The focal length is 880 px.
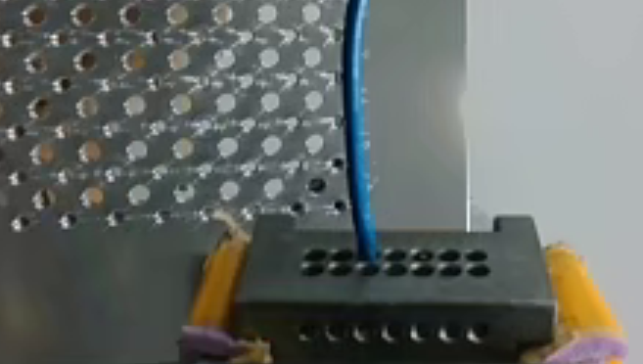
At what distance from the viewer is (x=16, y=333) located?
0.41 meters

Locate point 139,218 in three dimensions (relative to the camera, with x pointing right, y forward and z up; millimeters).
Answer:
(-81, 406, -16)

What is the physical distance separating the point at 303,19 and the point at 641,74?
0.17 metres

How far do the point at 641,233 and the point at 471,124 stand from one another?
0.10m

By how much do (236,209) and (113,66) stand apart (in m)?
0.08

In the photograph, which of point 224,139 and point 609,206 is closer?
point 224,139

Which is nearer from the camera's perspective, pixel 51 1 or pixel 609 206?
pixel 51 1

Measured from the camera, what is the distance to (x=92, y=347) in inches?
16.21

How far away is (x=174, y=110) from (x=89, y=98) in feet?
0.12

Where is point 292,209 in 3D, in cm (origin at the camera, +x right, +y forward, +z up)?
(-1.4, 41.6, -1.3)

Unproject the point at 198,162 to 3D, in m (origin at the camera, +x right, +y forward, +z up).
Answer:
(-0.056, 0.405, 0.009)

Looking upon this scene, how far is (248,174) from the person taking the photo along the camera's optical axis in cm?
40.7

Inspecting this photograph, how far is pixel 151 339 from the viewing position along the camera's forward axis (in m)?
0.41

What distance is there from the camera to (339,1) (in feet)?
1.32

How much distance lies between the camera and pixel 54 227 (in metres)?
0.40

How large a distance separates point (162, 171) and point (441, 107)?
0.13 meters

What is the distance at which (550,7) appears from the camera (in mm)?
414

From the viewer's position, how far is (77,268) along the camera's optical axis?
40.7cm

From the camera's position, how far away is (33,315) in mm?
408

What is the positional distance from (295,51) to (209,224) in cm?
8.8
